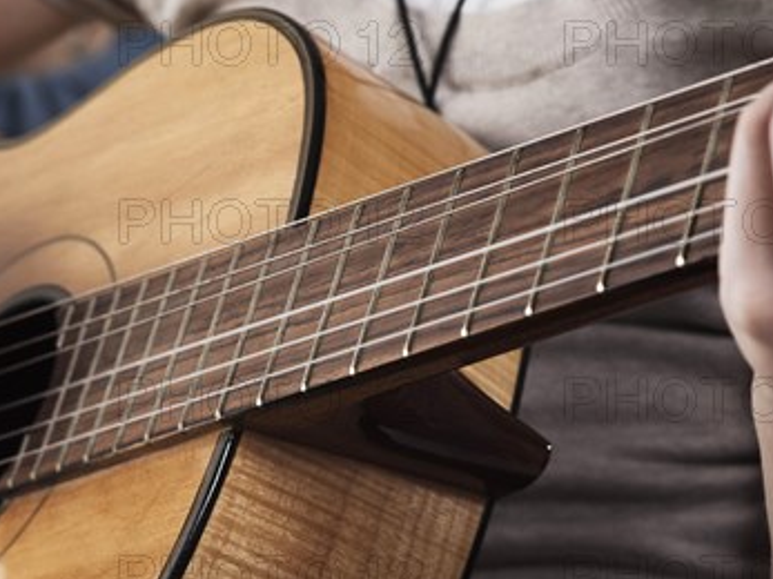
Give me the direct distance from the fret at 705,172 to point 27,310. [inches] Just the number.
12.0
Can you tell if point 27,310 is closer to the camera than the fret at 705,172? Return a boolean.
false
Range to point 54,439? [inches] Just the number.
29.5
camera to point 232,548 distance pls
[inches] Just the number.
27.0
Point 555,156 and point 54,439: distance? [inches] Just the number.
7.8
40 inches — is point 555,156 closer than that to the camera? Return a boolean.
true
